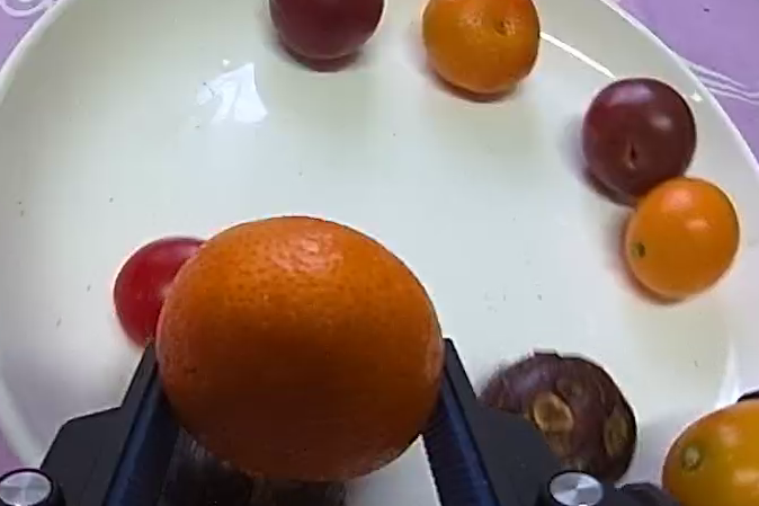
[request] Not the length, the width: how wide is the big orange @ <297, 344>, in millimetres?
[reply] About 42 mm, judging by the image.
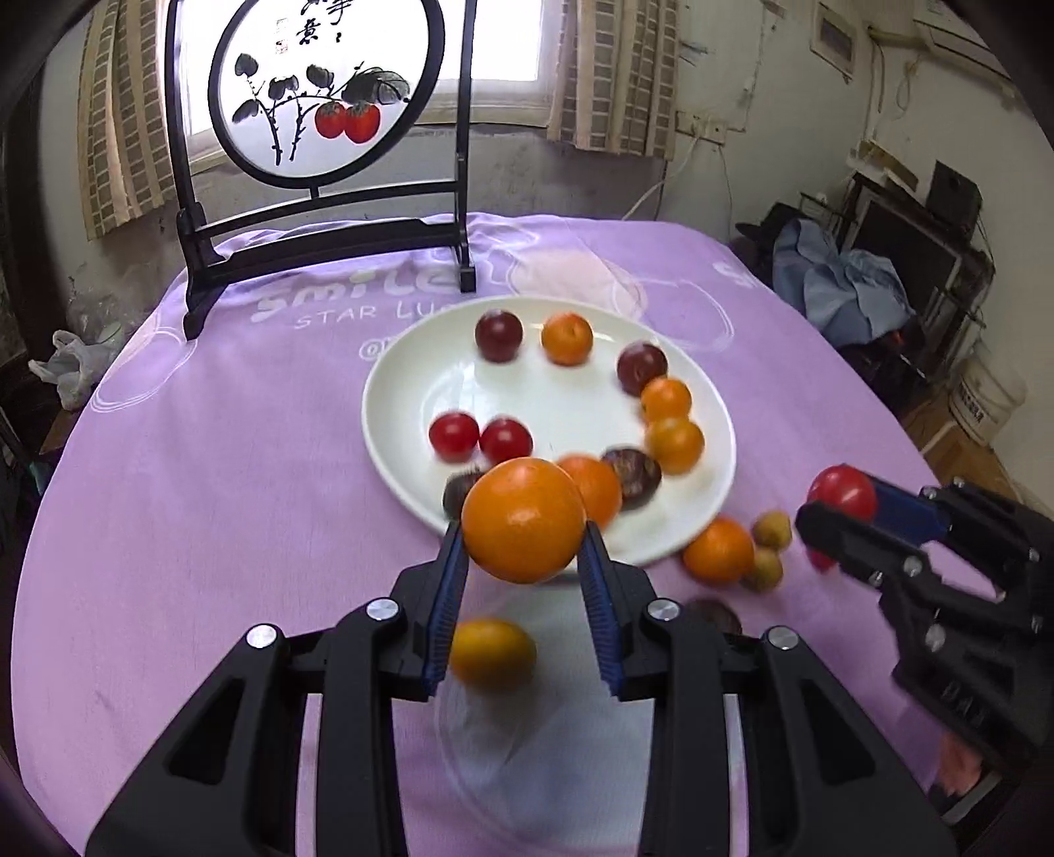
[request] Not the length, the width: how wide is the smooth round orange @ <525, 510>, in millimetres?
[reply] About 33 mm, judging by the image.
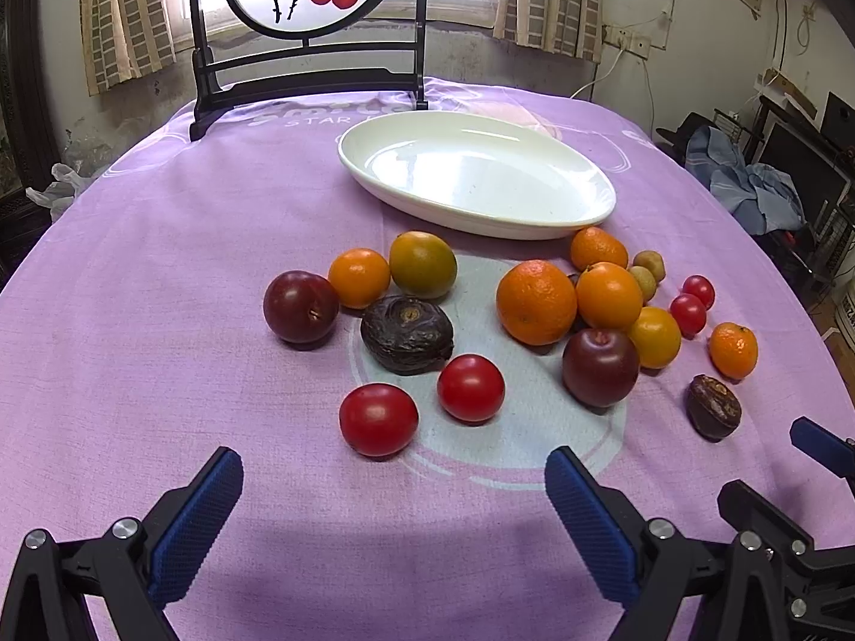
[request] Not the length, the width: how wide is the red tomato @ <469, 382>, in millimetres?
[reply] About 31 mm, judging by the image.
